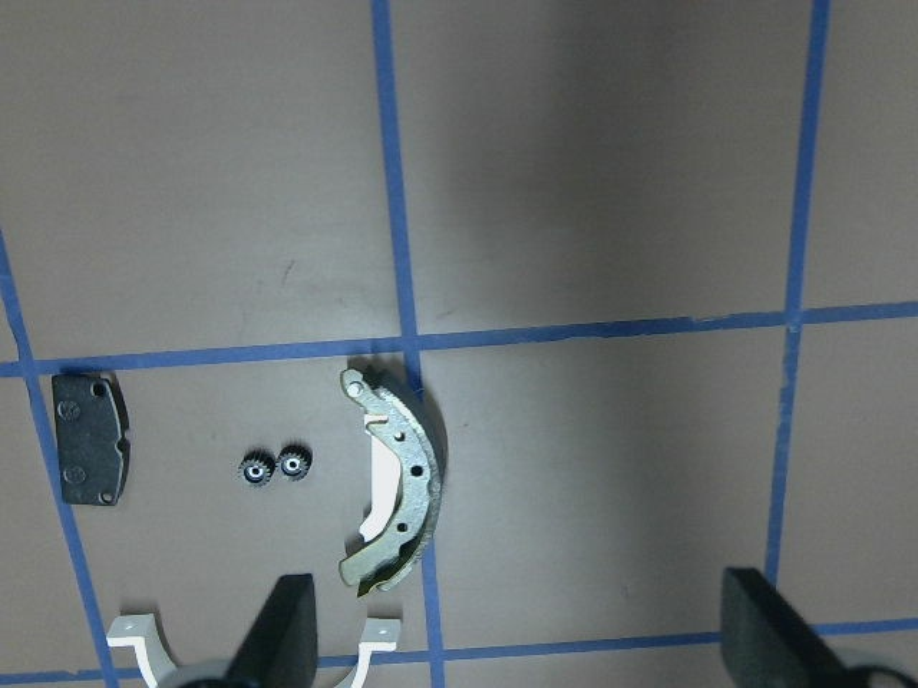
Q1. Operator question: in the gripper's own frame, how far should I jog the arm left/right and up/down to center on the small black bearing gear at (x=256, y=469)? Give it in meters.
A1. left: 0.157, down: 0.061

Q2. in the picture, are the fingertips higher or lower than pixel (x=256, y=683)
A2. higher

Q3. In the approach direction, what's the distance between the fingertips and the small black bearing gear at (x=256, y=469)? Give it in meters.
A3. 0.292

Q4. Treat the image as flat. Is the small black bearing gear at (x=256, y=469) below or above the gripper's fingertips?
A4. above

